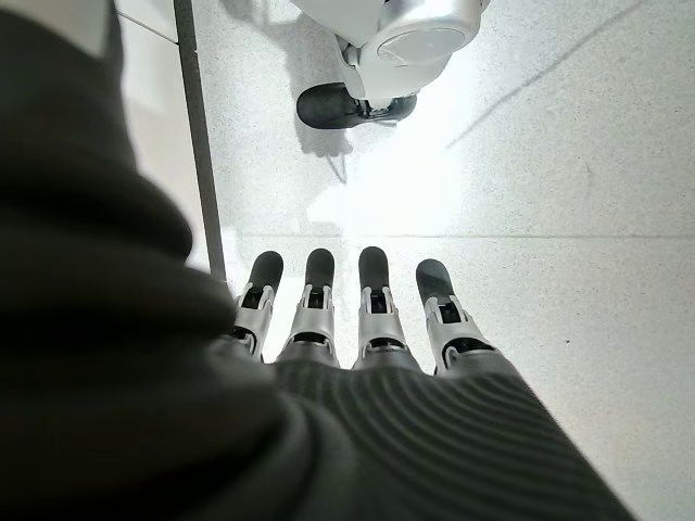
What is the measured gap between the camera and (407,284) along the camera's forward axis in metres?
0.551

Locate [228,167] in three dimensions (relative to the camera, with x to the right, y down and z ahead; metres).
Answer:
(-0.152, -0.159, 0.536)

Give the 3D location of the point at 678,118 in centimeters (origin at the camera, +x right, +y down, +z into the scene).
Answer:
(50.4, -20.3, 43.4)

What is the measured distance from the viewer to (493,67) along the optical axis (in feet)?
1.457

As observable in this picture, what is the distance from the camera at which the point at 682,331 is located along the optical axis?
51.1 centimetres

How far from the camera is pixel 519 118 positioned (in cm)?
45.8

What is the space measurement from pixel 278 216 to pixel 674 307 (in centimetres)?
66.1

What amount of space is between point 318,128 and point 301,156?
51mm

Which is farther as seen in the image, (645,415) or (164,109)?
(645,415)

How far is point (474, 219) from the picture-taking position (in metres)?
0.503

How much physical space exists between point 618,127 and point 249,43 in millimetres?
547

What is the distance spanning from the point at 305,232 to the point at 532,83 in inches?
15.39

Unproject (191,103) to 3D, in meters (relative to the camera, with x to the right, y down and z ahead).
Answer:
(-0.191, -0.238, 0.480)

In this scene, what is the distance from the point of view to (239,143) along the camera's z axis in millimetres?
525

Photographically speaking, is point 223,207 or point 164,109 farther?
point 223,207

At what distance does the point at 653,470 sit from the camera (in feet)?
1.854

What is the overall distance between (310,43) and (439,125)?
0.737 ft

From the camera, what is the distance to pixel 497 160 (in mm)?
477

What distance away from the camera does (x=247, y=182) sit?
1.774 ft

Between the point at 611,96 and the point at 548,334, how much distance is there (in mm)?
363
